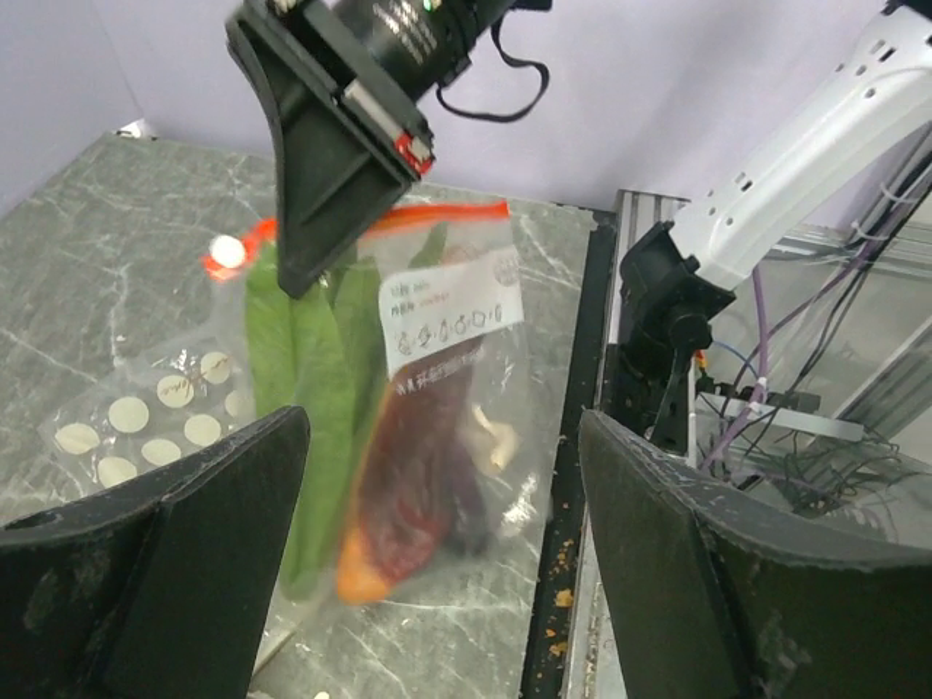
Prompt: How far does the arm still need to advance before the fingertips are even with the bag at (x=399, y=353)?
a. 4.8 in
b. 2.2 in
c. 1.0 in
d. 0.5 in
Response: a

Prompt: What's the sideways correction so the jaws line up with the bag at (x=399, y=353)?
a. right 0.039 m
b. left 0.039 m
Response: b

